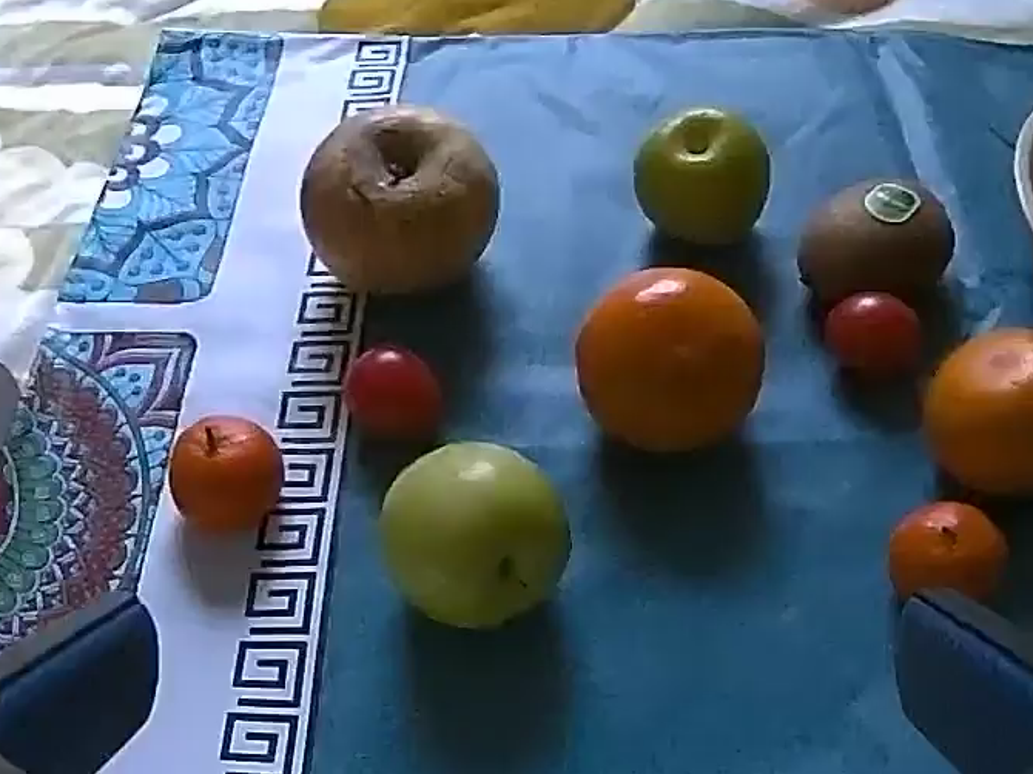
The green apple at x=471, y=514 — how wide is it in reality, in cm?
5.3cm
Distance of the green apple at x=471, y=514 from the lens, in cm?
32.3cm
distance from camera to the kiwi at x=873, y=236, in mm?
410mm
